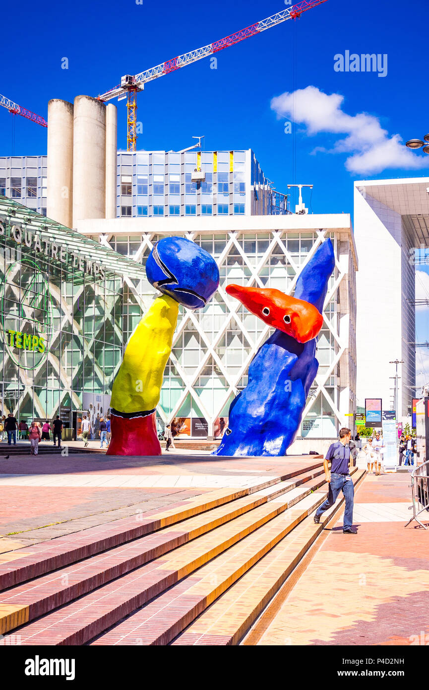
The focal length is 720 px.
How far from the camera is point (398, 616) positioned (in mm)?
6285

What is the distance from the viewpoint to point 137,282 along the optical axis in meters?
53.7

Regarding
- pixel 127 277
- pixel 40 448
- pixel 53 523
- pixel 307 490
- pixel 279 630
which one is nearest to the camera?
pixel 279 630

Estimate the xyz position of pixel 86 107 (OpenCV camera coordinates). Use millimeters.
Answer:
(-13892, -25611, 77875)

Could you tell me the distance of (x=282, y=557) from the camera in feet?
29.1

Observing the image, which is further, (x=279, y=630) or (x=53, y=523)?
(x=53, y=523)

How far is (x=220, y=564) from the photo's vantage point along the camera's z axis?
7.86 m

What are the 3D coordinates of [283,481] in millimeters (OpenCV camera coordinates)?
(1578, 3117, 16484)

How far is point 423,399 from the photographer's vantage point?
14.0m

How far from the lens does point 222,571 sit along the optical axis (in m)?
7.50

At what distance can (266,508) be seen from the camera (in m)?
12.1

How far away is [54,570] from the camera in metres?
5.77

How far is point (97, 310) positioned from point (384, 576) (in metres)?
39.8

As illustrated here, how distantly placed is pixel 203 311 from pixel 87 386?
13.2 meters

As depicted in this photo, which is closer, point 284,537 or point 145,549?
point 145,549

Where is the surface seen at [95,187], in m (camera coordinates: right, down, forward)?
(-12.72, -16.84, 77.25)

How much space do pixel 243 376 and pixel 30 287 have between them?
21.0 metres

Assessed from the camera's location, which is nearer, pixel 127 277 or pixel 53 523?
pixel 53 523

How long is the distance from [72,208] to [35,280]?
43337 mm

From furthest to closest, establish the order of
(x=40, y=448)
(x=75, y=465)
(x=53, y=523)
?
1. (x=40, y=448)
2. (x=75, y=465)
3. (x=53, y=523)

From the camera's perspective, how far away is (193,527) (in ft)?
28.6

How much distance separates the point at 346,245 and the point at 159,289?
32.3 m

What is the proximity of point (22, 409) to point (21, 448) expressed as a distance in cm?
921
